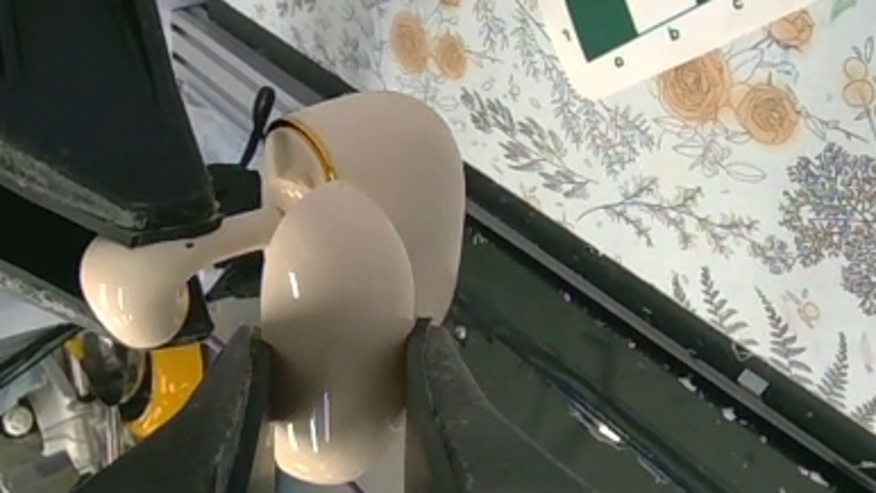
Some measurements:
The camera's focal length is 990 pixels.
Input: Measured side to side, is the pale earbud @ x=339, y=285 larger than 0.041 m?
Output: No.
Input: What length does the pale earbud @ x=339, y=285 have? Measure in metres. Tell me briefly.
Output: About 0.043 m.
